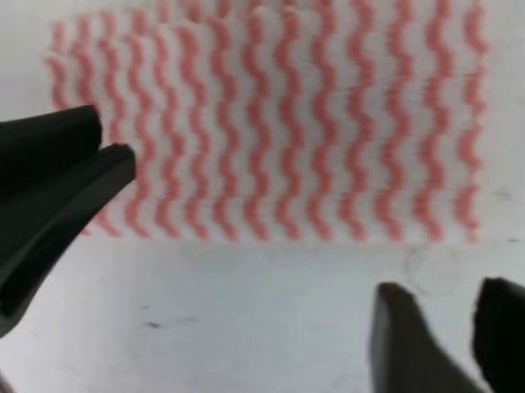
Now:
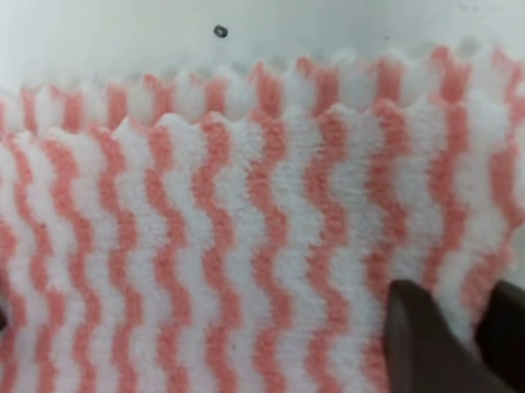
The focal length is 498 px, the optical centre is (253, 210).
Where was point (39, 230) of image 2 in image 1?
[170, 93]
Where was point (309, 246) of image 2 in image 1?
[349, 96]
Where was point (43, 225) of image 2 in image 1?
[173, 89]
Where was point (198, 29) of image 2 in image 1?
out of view
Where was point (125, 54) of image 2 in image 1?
out of view
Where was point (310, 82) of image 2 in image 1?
out of view
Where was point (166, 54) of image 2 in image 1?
out of view
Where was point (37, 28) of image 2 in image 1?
out of view
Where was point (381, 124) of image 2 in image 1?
[398, 12]
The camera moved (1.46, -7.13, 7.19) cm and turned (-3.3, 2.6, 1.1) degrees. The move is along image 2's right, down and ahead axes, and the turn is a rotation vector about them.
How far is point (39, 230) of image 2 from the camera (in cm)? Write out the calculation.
Match in image 1: (170, 93)
Lens distortion: small
Corrected for the turn = (170, 93) rotated by (3.3, -2.6, -1.1) degrees = (143, 63)
Parallax in y = 63 − 230 = -167 px
Pixels from centre = 63 − 210 = -147 px
Depth = (focal length × move down − pixels from centre × move ahead) / parallax = (498 × (-7.13) − (-147) × 7.19) / (-167) = (-3550.74 − (-1056.93)) / (-167) = -2493.81 / (-167) = 14.9 cm
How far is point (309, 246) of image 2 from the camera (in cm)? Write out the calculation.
Match in image 1: (349, 96)
Lens distortion: small
Corrected for the turn = (349, 96) rotated by (3.3, -2.6, -1.1) degrees = (325, 65)
Parallax in y = 65 − 246 = -181 px
Pixels from centre = 65 − 210 = -145 px
Depth = (focal length × move down − pixels from centre × move ahead) / parallax = (498 × (-7.13) − (-145) × 7.19) / (-181) = (-3550.74 − (-1042.55)) / (-181) = -2508.19 / (-181) = 13.9 cm
